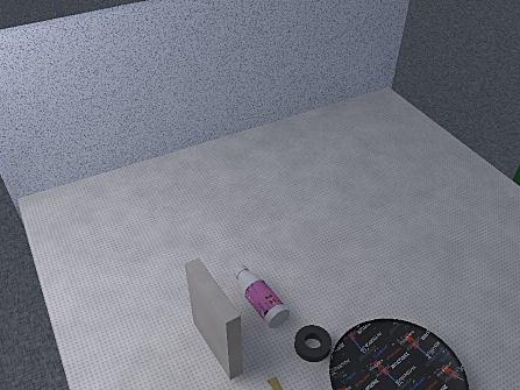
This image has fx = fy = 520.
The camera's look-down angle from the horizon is 42 deg.
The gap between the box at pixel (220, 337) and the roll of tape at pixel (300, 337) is 4.2 in.
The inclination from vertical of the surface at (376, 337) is 70 deg.
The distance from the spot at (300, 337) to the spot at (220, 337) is 7.0 in.
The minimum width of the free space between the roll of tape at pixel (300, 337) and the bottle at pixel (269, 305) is 1.4 in.
